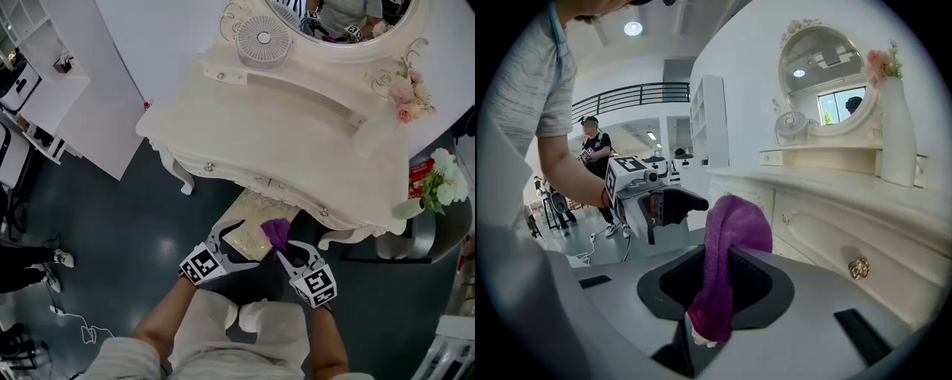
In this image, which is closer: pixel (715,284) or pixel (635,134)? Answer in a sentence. Weighing pixel (715,284) against pixel (635,134) for camera distance, the nearer is pixel (715,284).
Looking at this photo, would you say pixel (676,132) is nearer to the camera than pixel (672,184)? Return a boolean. false
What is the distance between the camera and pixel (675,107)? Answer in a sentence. Pixel (675,107) appears at a camera distance of 112.0 inches.
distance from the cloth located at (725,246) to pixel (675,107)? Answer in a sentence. The distance separating the cloth located at (725,246) and pixel (675,107) is roughly 155.9 inches.
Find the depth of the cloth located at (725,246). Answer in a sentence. From the look of it, the cloth located at (725,246) is 4.0 inches from the camera.
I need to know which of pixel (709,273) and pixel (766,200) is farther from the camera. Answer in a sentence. In this photo, of pixel (709,273) and pixel (766,200), the more distant one is pixel (766,200).
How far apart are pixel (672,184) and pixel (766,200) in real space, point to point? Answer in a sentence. The Euclidean distance from pixel (672,184) to pixel (766,200) measures 43.1 inches.
